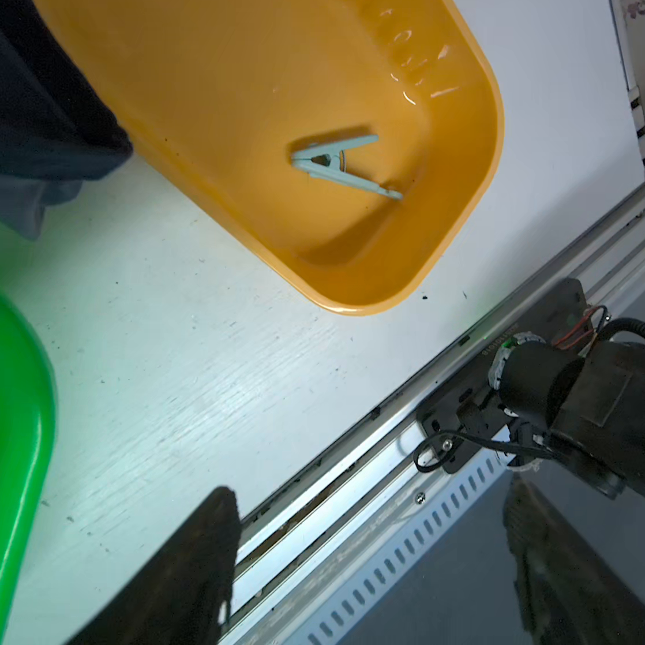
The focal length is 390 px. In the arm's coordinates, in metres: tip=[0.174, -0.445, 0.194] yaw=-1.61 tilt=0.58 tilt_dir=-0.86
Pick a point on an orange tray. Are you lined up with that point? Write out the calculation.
Orange tray: at (466, 192)
Spot straight below the gripper: (259, 353)
Offset right in the image ≈ 0.115 m
Offset up in the image ≈ 0.097 m
Image right, in the arm's axes = (cos(yaw), sin(yaw)) = (cos(-1.61), sin(-1.61)) = (-0.039, -0.999)
Image up, in the arm's axes = (-sin(yaw), cos(yaw)) = (0.999, -0.039)
Move = offset right × image right + offset up × image up = 0.115 × (-0.039, -0.999) + 0.097 × (0.999, -0.039) = (0.092, -0.119) m
Goal = tip + move = (0.174, -0.445) + (0.092, -0.119) = (0.266, -0.564) m
Distance to move = √(0.092² + (-0.119)²) = 0.150 m
Lined up (within 0.02 m)? 0.150 ≥ 0.02, so no
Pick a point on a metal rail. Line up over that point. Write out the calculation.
Metal rail: at (372, 469)
Spot straight below the gripper: (259, 353)
Offset right in the image ≈ 0.086 m
Offset up in the image ≈ -0.098 m
Image right, in the arm's axes = (cos(yaw), sin(yaw)) = (cos(-1.61), sin(-1.61)) = (-0.039, -0.999)
Image up, in the arm's axes = (-sin(yaw), cos(yaw)) = (0.999, -0.039)
Move = offset right × image right + offset up × image up = 0.086 × (-0.039, -0.999) + (-0.098) × (0.999, -0.039) = (-0.101, -0.082) m
Goal = tip + move = (0.174, -0.445) + (-0.101, -0.082) = (0.073, -0.527) m
Distance to move = √((-0.101)² + (-0.082)²) = 0.130 m
Lined up before moving (within 0.02 m)? 0.130 ≥ 0.02, so no
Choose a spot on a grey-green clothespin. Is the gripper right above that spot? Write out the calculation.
Grey-green clothespin: at (335, 168)
Spot straight below the gripper: (259, 353)
Offset right in the image ≈ 0.048 m
Offset up in the image ≈ 0.113 m
Image right, in the arm's axes = (cos(yaw), sin(yaw)) = (cos(-1.61), sin(-1.61)) = (-0.039, -0.999)
Image up, in the arm's axes = (-sin(yaw), cos(yaw)) = (0.999, -0.039)
Move = offset right × image right + offset up × image up = 0.048 × (-0.039, -0.999) + 0.113 × (0.999, -0.039) = (0.111, -0.052) m
Goal = tip + move = (0.174, -0.445) + (0.111, -0.052) = (0.285, -0.497) m
Distance to move = √(0.111² + (-0.052)²) = 0.123 m
Lined up (within 0.02 m)? 0.123 ≥ 0.02, so no
